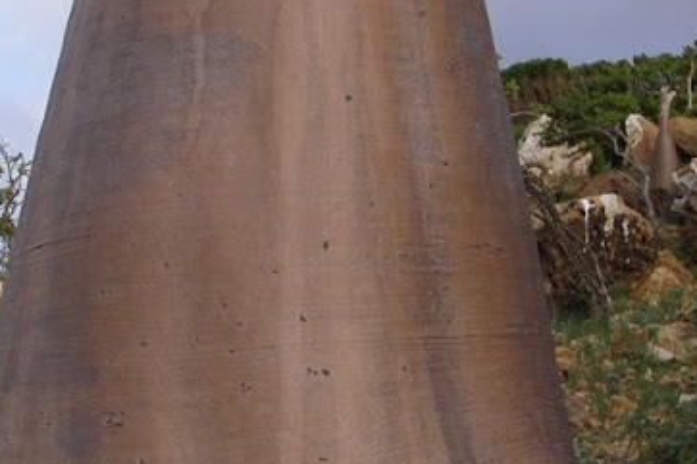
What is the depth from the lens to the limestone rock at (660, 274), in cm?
748.8
